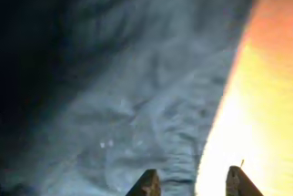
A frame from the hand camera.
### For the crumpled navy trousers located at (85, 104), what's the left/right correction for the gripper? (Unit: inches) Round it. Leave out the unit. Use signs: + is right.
-3

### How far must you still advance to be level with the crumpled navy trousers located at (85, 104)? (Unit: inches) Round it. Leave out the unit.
4

